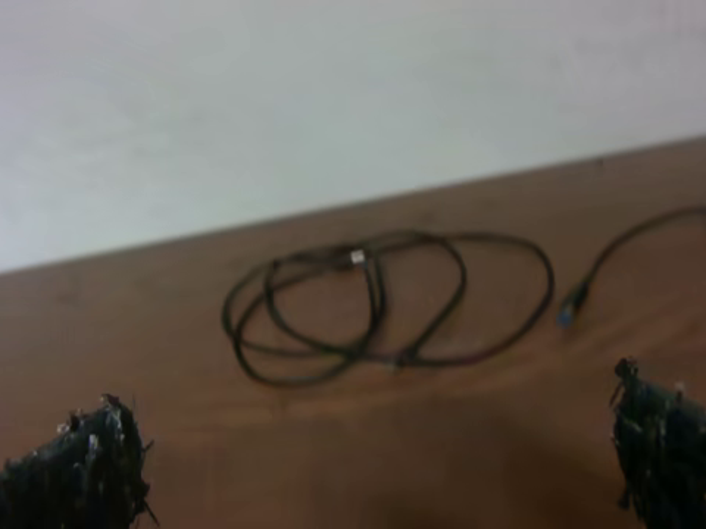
### Along the viewing direction, how far away is the point at 284,130? Roughly is fine.
576 millimeters

### Along the viewing direction, how far away is the point at 542,194? Roughly is fine.
546 millimeters

### Along the viewing direction, how far away is the point at 300,360? Roughly is fine.
379 millimeters

### Along the viewing direction, how far away is the point at 427,121? Roughly is fine.
578 millimeters

### Along the viewing direction, how far away is the point at 308,80? Roughly is fine.
548 millimeters

